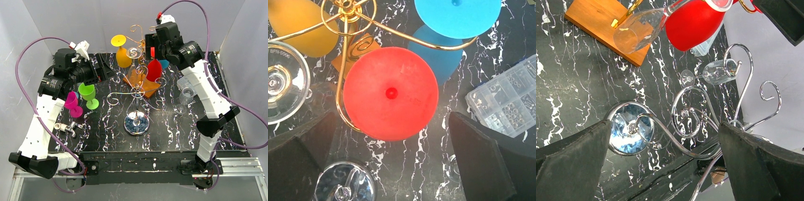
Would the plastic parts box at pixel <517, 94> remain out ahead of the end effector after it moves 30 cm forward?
no
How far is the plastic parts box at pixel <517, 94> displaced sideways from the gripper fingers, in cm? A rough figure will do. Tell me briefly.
Approximately 29 cm right.
